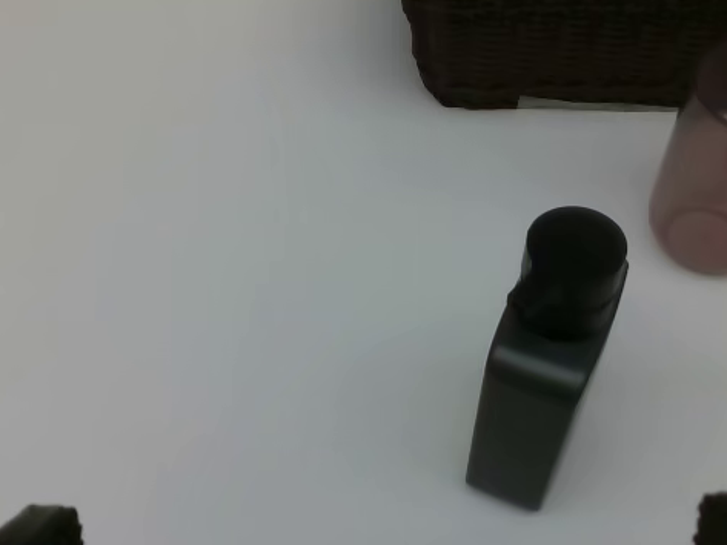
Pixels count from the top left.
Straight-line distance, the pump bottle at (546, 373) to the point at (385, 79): 28 centimetres.
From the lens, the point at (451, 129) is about 51 centimetres away.
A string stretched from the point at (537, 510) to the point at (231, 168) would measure 23 centimetres.
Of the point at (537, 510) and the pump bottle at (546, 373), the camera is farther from the point at (537, 510).
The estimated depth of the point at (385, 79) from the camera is 53 centimetres.
